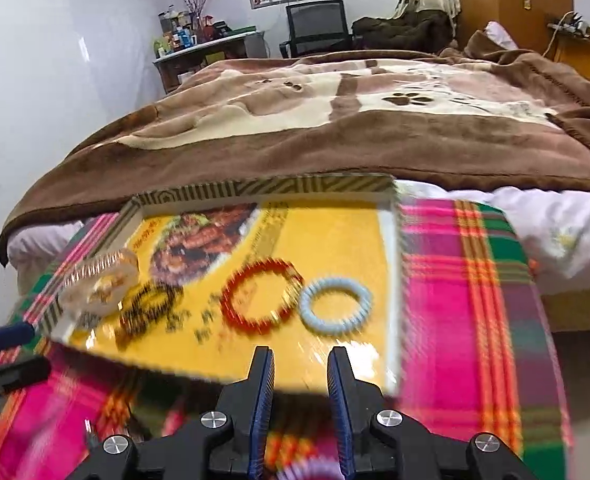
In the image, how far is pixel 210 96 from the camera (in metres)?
0.946

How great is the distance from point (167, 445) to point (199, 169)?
1.900 ft

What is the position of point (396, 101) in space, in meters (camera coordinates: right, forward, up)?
(0.269, 0.787, 0.379)

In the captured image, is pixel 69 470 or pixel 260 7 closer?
pixel 69 470

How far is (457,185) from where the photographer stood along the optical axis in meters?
0.454

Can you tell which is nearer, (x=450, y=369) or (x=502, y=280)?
(x=450, y=369)

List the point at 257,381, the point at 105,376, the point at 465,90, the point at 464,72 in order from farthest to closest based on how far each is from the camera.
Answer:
the point at 464,72
the point at 465,90
the point at 105,376
the point at 257,381

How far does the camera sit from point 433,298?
236mm

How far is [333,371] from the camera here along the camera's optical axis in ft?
0.319

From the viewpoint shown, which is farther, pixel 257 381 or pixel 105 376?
pixel 105 376

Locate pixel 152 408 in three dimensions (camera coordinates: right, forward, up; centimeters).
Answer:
(-10.6, 19.8, -12.1)

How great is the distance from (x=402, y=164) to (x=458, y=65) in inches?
46.84

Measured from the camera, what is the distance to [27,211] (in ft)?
1.778

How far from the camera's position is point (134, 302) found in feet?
0.872

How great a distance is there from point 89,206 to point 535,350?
0.693 m

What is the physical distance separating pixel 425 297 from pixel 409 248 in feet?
0.191

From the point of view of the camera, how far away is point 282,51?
207.0 cm

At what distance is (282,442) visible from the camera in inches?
6.65

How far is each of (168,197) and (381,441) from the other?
391 mm

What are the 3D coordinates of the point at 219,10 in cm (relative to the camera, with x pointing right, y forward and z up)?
(-59.6, 207.3, 186.0)

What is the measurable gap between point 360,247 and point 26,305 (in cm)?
43.3

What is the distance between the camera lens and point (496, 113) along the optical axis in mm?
684

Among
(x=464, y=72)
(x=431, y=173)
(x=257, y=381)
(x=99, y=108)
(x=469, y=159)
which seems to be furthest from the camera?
(x=99, y=108)
